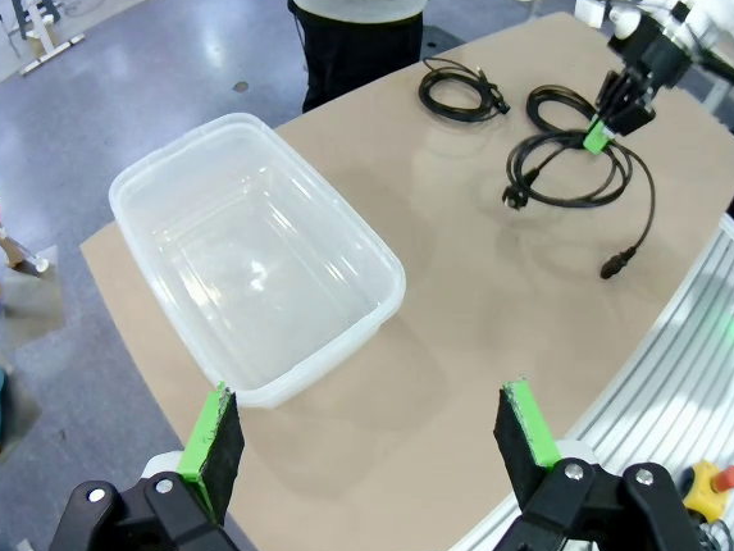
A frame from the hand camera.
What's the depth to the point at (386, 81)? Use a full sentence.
The distance from the camera to the point at (386, 81) is 0.773 m.
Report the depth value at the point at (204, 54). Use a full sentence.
The distance between the lens and the point at (204, 54) is 2.245 m.
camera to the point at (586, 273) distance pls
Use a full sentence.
The distance between the lens and the point at (586, 273) is 0.591 m.
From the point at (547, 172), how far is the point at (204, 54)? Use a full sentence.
From the point at (547, 172) to the point at (204, 54) it is 2.217 m.
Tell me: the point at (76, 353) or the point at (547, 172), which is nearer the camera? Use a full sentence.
Comparing how far the point at (76, 353) and the point at (547, 172) are from the camera, the nearer is the point at (547, 172).
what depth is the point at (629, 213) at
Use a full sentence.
The camera sees the point at (629, 213) at a depth of 0.650 m.
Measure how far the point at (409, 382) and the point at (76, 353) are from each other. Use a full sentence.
distance from the point at (409, 382) to the point at (76, 353) is roughly 1.386 m
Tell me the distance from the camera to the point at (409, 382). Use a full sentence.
The camera depth at the point at (409, 382) is 0.509 m.
